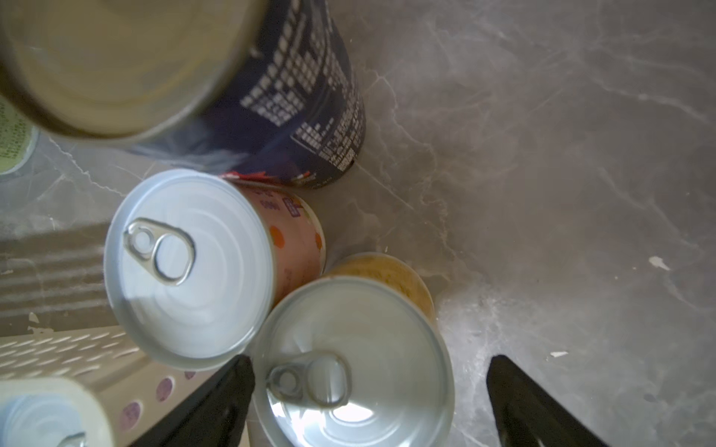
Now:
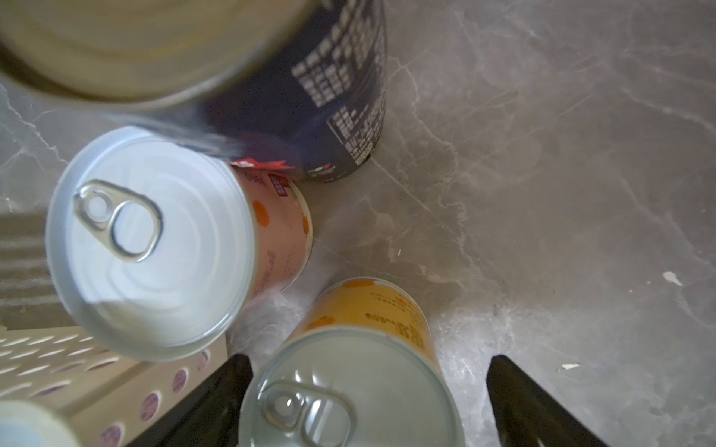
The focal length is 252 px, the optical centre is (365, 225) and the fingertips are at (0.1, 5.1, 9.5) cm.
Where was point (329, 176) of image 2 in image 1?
[315, 182]
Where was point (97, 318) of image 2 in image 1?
[145, 334]
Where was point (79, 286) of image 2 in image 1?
[130, 307]
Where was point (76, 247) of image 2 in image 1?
[127, 275]
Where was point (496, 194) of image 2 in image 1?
[475, 190]
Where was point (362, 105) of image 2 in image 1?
[325, 119]
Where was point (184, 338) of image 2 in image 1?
[215, 350]
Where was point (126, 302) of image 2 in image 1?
[169, 320]
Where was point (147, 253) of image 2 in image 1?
[184, 277]
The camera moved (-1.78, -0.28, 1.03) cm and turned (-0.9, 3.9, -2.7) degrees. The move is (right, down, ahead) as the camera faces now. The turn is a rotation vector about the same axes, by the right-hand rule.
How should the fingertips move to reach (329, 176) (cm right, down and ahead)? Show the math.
In image 1: (315, 182)
Lens distortion: small
Without the rotation = (315, 182) rotated by (0.9, -3.9, 2.7) degrees = (299, 174)
Disparity in x = 299 - 329 = -30 px
Pixels from centre = 299 - 365 = -66 px
Depth = (focal length * move right - pixels from centre * move ahead) / disparity = (252 * (-1.78) - (-66) * 1.03) / (-30) = (-448.56 - (-67.98)) / (-30) = -380.58 / (-30) = 12.7 cm
Right of the camera ~ -1.8 cm
Down from the camera ~ -2.3 cm
From the fingertips = (right, down, depth) - fingertips = (-1.8, -2.3, 12.7) - (0.1, 5.1, 9.5) = (-1.9, -7.4, 3.2) cm
Is that point where the fingertips would close? no
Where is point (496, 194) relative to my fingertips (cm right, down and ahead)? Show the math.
In image 1: (475, 190)
Lens distortion: small
Without the rotation = (475, 190) rotated by (0.9, -3.9, 2.7) degrees = (457, 192)
Disparity in x = 457 - 496 = -39 px
Pixels from centre = 457 - 365 = 92 px
Depth = (focal length * move right - pixels from centre * move ahead) / disparity = (252 * (-1.78) - 92 * 1.03) / (-39) = (-448.56 - 94.76) / (-39) = -543.32 / (-39) = 13.9 cm
Right of the camera = (x - centre x) * depth / focal length = (496 - 365) * 13.9 / 252 = 7.2 cm
Down from the camera = (y - centre y) * depth / focal length = (194 - 225) * 13.9 / 252 = -1.7 cm
From the fingertips = (right, down, depth) - fingertips = (7.2, -1.7, 13.9) - (0.1, 5.1, 9.5) = (7.1, -6.8, 4.4) cm
Is that point where the fingertips would close? no
